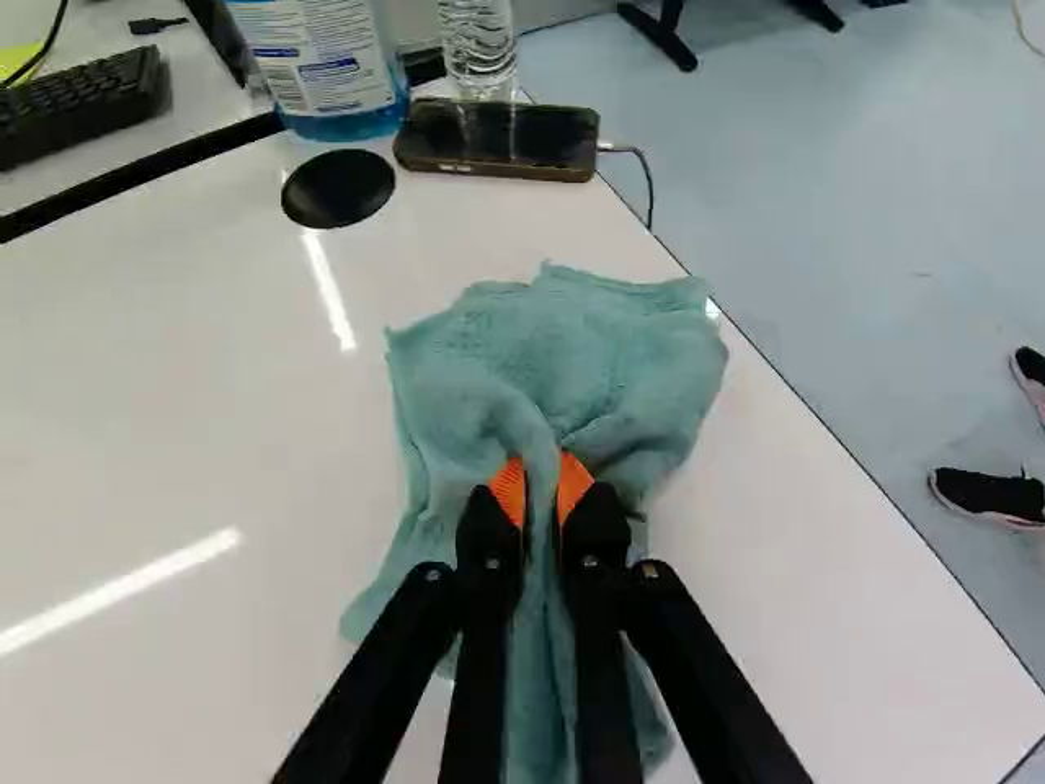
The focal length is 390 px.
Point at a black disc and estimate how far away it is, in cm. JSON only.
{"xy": [343, 187], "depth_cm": 30.7}
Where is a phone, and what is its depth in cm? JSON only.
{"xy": [454, 138], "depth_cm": 31.5}
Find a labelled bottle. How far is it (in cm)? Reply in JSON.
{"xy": [324, 53], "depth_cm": 27.1}
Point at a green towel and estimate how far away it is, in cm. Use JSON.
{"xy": [593, 366], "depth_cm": 17.0}
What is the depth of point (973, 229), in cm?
134.6
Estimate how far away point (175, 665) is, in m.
0.180
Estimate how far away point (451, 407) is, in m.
0.163
